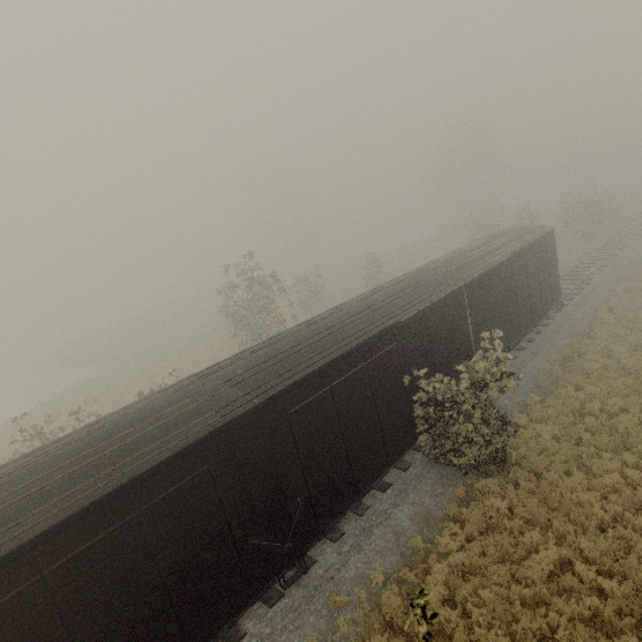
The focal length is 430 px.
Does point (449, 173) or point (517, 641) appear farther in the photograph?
point (449, 173)

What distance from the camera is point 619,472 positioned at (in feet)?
38.1

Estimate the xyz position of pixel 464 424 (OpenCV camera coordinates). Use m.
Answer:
(3.79, 2.68, 11.19)

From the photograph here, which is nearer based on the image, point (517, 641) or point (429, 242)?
point (517, 641)

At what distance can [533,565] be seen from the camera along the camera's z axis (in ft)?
31.0

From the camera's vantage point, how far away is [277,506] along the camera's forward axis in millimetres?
9335

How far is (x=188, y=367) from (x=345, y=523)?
2056 cm

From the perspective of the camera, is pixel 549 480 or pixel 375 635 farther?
pixel 549 480

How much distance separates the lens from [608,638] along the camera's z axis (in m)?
8.13

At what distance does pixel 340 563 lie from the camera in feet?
35.5

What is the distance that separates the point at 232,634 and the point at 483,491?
730 centimetres

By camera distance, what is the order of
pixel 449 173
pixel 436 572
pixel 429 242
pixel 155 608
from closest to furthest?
1. pixel 155 608
2. pixel 436 572
3. pixel 449 173
4. pixel 429 242

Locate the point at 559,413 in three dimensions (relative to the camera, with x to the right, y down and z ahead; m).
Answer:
(8.47, 3.26, 14.86)

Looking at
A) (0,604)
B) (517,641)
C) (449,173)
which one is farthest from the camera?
(449,173)

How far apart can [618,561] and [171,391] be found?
35.2 feet

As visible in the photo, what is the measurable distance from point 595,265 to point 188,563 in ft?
103

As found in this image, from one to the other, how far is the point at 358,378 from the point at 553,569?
243 inches

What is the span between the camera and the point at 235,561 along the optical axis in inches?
343

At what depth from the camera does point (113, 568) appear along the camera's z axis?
285 inches

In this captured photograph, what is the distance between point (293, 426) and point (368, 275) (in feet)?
100

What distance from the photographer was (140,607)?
7.55 m
